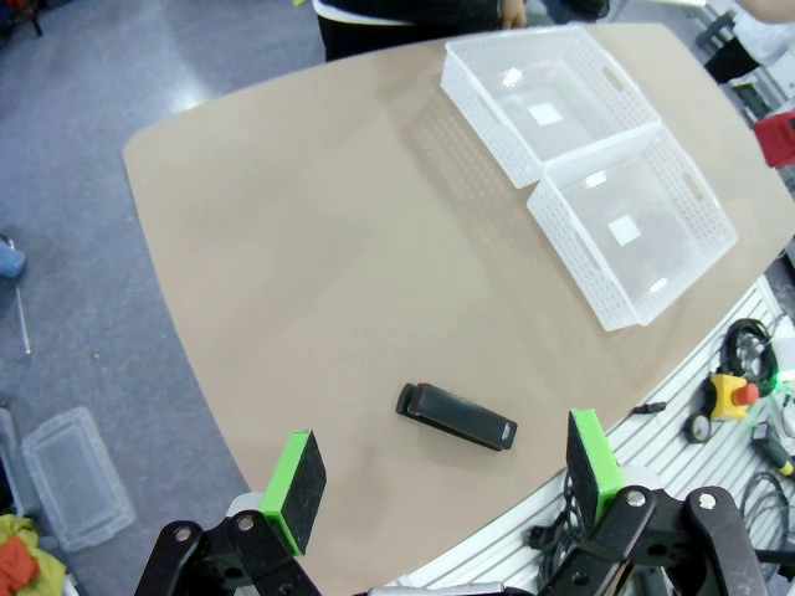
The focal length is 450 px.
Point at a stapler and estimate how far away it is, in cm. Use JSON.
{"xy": [455, 417], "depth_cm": 41.2}
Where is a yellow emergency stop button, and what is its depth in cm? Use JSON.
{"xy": [734, 395], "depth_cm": 62.4}
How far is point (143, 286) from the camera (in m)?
1.337
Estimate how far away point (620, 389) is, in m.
0.505
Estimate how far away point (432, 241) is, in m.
0.512
